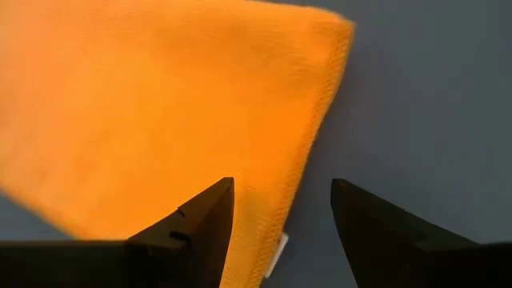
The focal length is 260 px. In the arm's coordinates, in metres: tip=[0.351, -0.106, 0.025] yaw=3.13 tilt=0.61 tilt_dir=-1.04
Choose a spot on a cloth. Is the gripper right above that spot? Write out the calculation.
Cloth: at (168, 93)
Where the gripper would land: (290, 188)
Error right in the image ≈ -0.071 m
Error up in the image ≈ 0.055 m
Image right, in the arm's axes = (cos(yaw), sin(yaw)) = (cos(3.13), sin(3.13)) = (-1.000, 0.012)
Image up, in the arm's axes = (-sin(yaw), cos(yaw)) = (-0.012, -1.000)
Move = error right * image right + error up * image up = -0.071 * (-1.000, 0.012) + 0.055 * (-0.012, -1.000) = (0.070, -0.056) m
Goal = tip + move = (0.351, -0.106) + (0.070, -0.056) = (0.421, -0.162) m
Distance to move = sqrt(0.070^2 + (-0.056)^2) = 0.090 m
Lined up (within 0.02 m)? 0.090 >= 0.02, so no
